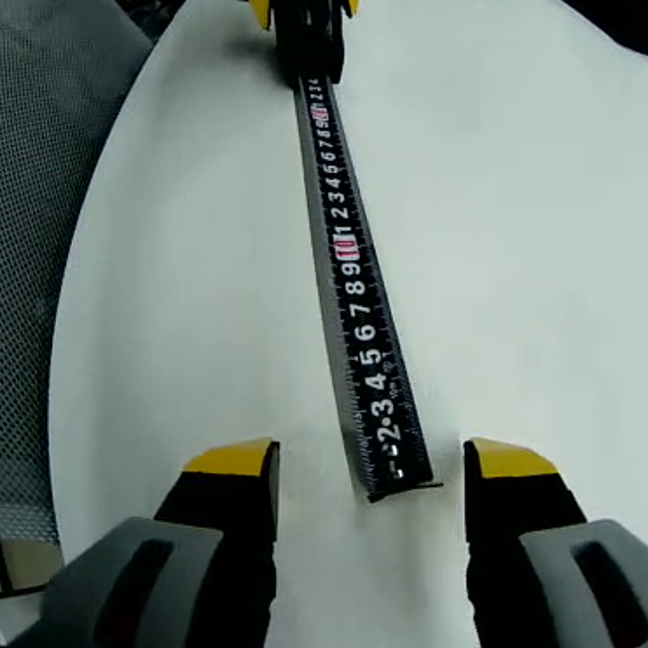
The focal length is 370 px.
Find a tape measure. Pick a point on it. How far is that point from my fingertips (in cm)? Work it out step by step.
Where the fingertips would meet: pixel (371, 440), depth ≈ 12.5 cm
Tape measure: pixel (378, 416), depth ≈ 12.6 cm
Ahead = object depth - fingertip depth = 12.6 - 12.5 = 0.1 cm
Right of the fingertips ≈ 0.2 cm
Down from the fingertips ≈ -0.9 cm
Straight-line distance = sqrt(ahead^2 + right^2 + down^2) = sqrt(0.1^2 + 0.2^2 + (-0.9)^2) = 0.9 cm
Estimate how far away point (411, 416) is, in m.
0.127
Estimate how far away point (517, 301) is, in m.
0.162
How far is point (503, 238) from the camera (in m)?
0.179
